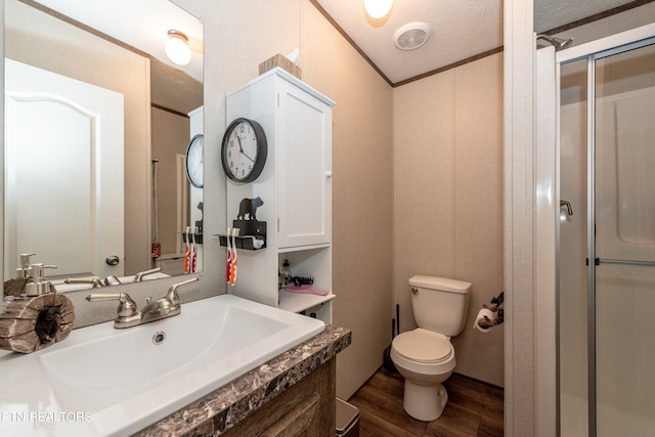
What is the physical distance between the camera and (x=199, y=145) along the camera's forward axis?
3.41ft

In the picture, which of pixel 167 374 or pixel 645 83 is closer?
pixel 167 374

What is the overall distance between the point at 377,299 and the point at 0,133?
210cm

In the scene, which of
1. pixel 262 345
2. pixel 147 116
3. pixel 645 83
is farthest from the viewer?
pixel 645 83

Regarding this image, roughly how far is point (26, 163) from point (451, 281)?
2.26m

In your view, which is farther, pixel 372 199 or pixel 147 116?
pixel 372 199

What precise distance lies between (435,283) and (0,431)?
203 centimetres

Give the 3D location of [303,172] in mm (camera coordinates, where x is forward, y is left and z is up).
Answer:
(1098, 101, 193)

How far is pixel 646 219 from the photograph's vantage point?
1.46m

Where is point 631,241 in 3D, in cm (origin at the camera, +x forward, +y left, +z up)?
(149, -173, -13)

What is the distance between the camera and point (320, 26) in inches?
62.7

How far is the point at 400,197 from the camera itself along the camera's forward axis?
2.37m

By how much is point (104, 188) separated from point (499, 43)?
251 cm

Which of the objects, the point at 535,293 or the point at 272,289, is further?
the point at 535,293

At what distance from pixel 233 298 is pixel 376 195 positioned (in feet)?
4.71

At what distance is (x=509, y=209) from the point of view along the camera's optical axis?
1213mm

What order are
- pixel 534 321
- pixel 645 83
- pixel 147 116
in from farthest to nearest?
pixel 645 83, pixel 534 321, pixel 147 116

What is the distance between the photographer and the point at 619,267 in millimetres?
1510

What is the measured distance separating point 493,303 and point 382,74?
1948mm

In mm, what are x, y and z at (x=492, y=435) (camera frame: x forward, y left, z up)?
(1497, -946, -1241)

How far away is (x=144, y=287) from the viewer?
89cm

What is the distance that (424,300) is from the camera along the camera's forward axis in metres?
1.97

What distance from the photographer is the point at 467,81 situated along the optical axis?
6.75 ft
